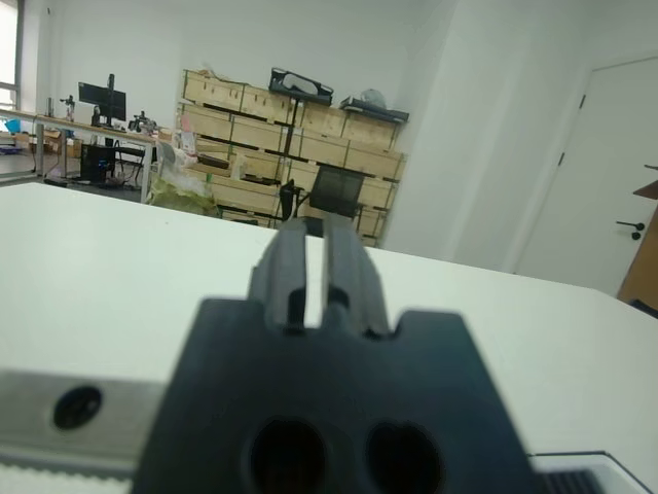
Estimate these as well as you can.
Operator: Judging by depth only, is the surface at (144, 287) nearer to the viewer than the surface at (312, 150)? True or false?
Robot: True
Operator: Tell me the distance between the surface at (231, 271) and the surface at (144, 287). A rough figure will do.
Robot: 12 cm
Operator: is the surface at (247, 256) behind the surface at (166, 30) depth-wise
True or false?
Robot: False
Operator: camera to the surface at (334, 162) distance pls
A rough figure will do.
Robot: 282 cm
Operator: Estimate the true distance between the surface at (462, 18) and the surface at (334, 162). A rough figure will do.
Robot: 145 cm
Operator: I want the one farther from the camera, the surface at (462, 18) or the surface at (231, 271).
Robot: The surface at (462, 18)
